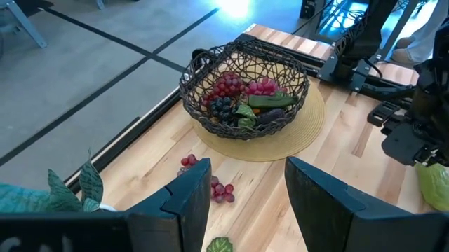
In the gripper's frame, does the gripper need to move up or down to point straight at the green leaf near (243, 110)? down
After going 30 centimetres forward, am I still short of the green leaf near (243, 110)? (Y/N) Y
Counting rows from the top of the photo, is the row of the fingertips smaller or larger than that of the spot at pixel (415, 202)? smaller
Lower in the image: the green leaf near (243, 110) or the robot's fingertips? the robot's fingertips
